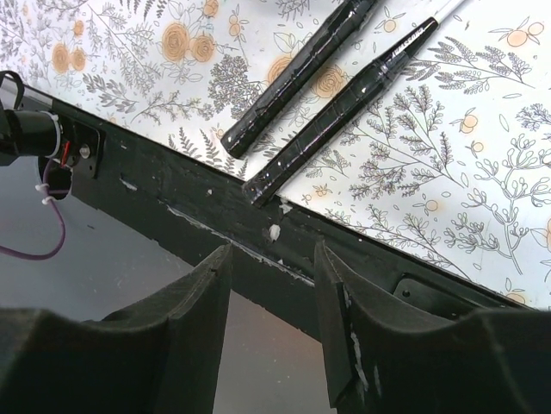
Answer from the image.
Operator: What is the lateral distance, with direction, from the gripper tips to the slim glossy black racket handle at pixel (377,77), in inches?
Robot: 3.1 inches right
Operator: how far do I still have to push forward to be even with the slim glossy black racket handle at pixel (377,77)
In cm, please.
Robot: Approx. 16.4 centimetres
